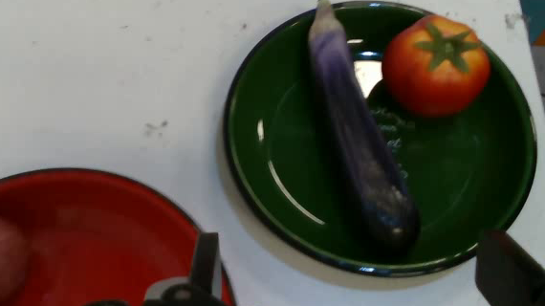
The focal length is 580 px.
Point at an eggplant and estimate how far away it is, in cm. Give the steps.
Pixel: (359, 134)
Edges: (329, 138), (374, 120)
Span in pixels = sqrt((374 - 329)^2 + (138 - 120)^2) = 48 px
Actual span ≈ 3.4 cm
Distance = focal length * actual span / span in pixels = 580 * 3.4 / 48 = 41.1 cm
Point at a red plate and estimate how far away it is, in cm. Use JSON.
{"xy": [95, 234], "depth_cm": 41.6}
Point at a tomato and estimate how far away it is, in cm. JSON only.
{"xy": [436, 63], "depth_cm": 41.1}
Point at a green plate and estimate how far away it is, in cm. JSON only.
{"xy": [468, 177], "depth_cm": 43.6}
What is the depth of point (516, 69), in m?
0.481
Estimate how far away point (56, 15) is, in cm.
51.3
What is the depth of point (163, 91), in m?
0.476
